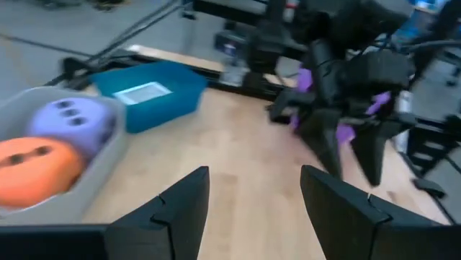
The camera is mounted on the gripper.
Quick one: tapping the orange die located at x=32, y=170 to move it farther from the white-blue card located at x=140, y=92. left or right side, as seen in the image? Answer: Right
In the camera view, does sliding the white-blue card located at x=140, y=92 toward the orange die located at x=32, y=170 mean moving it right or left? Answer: Left
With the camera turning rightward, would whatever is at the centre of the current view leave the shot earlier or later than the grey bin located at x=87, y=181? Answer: Later
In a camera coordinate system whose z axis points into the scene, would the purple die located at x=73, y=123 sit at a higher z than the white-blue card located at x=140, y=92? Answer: No
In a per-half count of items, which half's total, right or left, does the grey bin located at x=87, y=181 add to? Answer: Left
